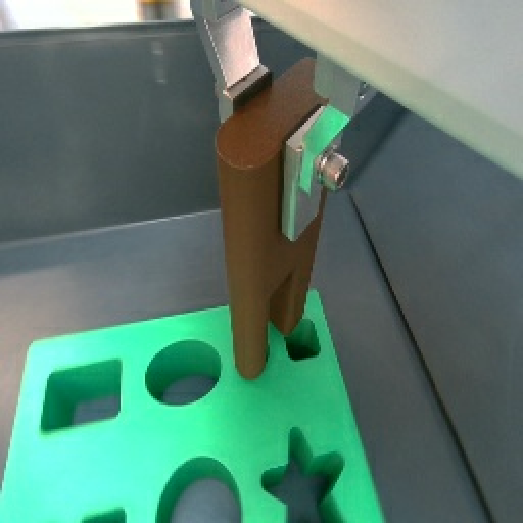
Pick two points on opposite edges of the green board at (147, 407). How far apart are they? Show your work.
Real size ≈ 23.5 cm
Opposite edges: (19, 407), (350, 407)
Size in the image = 350 - 19 = 331 px
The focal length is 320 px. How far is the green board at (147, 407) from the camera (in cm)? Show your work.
Distance from the camera = focal length × real size / size in the image = 320 × 23.5 / 331 = 22.7 cm
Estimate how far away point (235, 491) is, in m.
0.217
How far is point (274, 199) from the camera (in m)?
0.132
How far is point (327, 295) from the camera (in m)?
0.340
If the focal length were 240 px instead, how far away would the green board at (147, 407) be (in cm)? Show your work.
Distance from the camera = focal length × real size / size in the image = 240 × 23.5 / 331 = 17.0 cm
